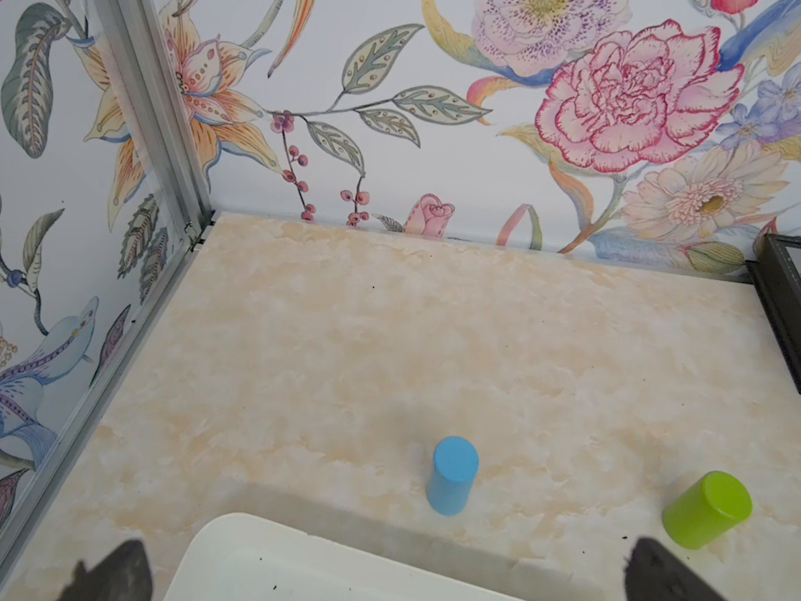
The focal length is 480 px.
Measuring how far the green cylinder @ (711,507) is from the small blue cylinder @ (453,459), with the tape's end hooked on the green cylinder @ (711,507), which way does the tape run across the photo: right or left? left
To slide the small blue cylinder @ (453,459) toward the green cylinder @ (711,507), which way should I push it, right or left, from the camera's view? right
